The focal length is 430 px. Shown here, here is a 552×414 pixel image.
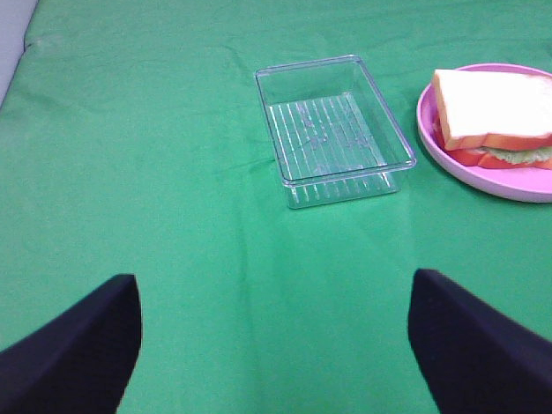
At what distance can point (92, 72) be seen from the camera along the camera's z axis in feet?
1.99

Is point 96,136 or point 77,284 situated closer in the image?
point 77,284

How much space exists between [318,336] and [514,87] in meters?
0.34

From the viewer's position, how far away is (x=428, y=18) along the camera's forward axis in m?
0.67

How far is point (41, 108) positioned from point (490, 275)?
55.3 cm

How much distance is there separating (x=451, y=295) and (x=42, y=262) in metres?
0.41

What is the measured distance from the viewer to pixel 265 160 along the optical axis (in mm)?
493

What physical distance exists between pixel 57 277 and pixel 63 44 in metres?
0.41

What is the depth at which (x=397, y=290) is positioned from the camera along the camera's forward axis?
39.1 cm

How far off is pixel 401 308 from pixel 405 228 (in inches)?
3.37

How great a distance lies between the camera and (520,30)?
643mm

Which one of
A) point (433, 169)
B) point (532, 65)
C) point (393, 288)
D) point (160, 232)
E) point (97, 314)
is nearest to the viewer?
point (97, 314)

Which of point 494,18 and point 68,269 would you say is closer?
point 68,269

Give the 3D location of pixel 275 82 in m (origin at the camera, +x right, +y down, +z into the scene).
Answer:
(-0.001, -0.155, 0.536)

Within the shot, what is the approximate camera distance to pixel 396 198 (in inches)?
17.89

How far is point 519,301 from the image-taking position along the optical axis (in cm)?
38.2

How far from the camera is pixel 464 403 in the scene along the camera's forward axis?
95 millimetres

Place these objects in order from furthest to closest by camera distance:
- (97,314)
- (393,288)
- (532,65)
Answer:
(532,65) → (393,288) → (97,314)

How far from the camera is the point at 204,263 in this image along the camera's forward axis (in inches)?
16.25

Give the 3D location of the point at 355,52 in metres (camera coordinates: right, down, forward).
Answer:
(0.115, -0.223, 0.620)

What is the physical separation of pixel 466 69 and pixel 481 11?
215mm

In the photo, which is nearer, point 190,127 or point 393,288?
point 393,288

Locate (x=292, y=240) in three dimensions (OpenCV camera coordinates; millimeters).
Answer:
(16, 33, 425)
